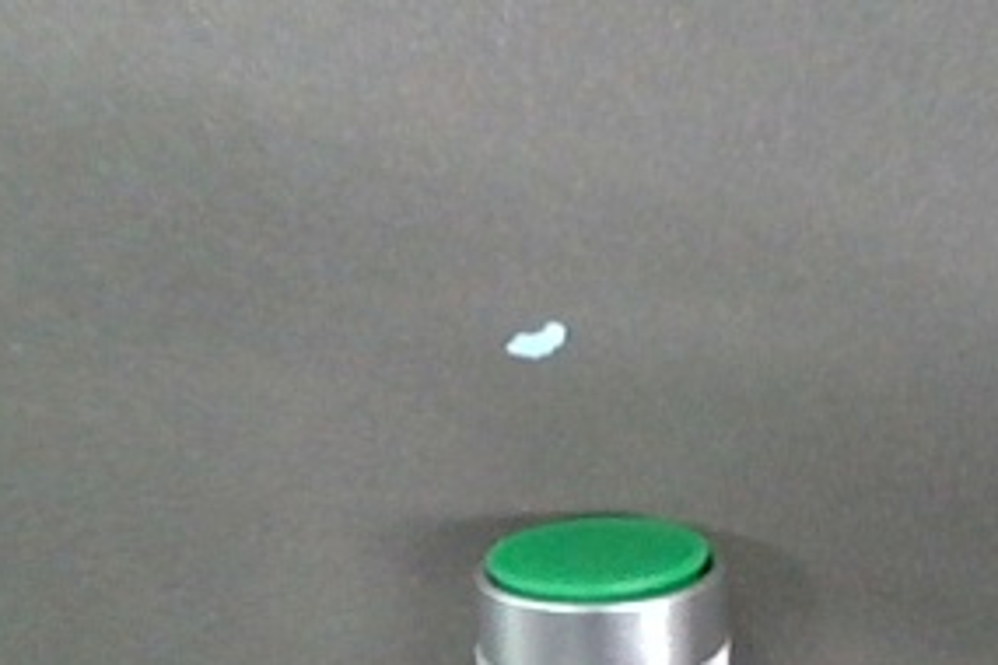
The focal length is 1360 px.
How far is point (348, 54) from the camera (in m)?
0.150
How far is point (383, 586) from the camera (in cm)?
16.5
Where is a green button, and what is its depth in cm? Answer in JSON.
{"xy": [586, 561], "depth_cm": 14.4}
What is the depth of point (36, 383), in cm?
16.1
